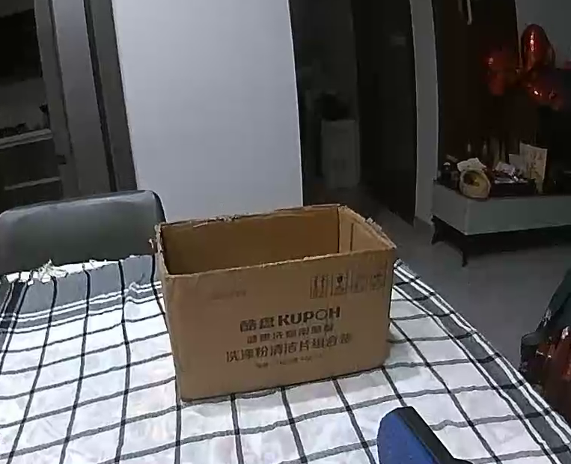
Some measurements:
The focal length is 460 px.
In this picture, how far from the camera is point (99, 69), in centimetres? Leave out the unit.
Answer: 139.4
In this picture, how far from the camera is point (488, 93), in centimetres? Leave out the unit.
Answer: 256.4
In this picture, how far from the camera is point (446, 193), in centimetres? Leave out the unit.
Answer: 256.6
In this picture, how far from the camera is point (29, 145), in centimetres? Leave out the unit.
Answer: 303.1
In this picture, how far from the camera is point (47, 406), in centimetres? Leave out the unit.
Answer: 43.7
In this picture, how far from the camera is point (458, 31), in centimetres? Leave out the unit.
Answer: 241.4
